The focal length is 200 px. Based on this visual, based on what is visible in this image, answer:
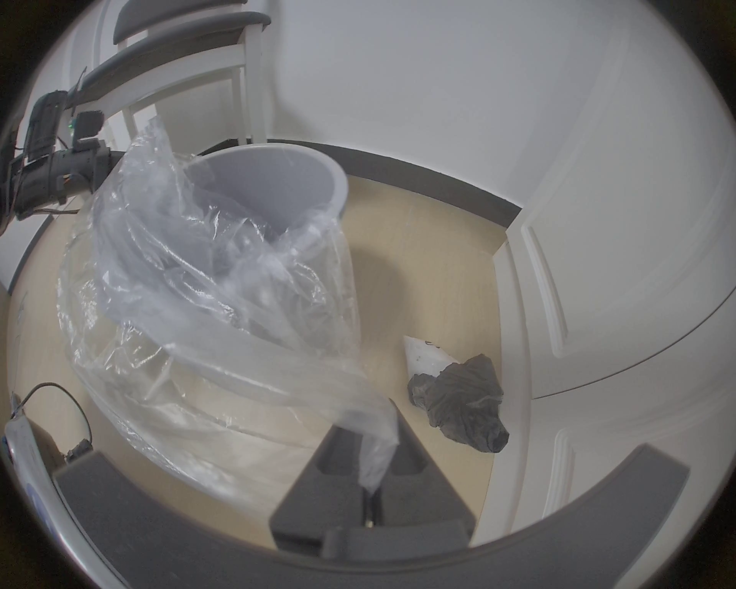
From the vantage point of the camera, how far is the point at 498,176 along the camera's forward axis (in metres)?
0.48

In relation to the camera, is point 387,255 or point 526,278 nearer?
point 526,278

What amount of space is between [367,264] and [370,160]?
0.41 metres

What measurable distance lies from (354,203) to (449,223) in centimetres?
29.1

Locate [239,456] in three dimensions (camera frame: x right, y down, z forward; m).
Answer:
(-0.166, 0.208, 0.183)

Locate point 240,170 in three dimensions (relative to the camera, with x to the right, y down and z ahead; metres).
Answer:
(-0.155, -0.153, 0.192)

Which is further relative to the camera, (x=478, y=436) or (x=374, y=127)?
(x=374, y=127)

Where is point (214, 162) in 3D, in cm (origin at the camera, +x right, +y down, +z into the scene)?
(-18.2, -15.7, 16.9)

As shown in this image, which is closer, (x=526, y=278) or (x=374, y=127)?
(x=526, y=278)

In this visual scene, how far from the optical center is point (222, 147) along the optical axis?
0.58 m

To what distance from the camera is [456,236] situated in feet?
1.72

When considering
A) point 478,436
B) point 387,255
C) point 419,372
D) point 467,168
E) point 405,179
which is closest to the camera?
point 478,436

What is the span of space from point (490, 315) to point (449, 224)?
0.991ft

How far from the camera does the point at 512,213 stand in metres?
0.55

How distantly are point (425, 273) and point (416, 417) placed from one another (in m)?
0.29

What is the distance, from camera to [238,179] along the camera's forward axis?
198mm

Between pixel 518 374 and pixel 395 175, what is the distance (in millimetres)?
642

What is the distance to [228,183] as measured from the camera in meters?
0.20

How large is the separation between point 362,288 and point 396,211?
296 millimetres

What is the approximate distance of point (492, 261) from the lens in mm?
492

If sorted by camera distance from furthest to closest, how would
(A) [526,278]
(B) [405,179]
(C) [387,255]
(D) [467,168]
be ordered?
(B) [405,179] > (D) [467,168] > (C) [387,255] > (A) [526,278]

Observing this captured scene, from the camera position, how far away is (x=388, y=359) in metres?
0.31

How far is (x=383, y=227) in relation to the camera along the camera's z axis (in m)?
0.50
